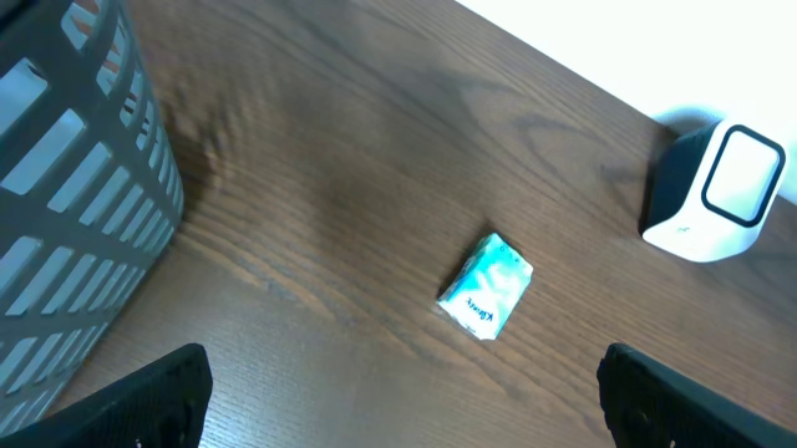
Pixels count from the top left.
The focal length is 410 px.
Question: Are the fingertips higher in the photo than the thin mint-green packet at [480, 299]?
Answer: No.

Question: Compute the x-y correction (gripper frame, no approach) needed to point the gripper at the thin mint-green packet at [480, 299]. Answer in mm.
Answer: Shift 64mm right and 126mm down.

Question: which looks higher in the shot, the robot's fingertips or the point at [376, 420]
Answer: The robot's fingertips are higher in the shot.

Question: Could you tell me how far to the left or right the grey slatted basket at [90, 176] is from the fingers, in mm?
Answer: Something like 142mm left.

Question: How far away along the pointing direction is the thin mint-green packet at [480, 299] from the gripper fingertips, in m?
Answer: About 0.198m along the axis.

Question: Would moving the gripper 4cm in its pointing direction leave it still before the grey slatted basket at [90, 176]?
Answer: yes

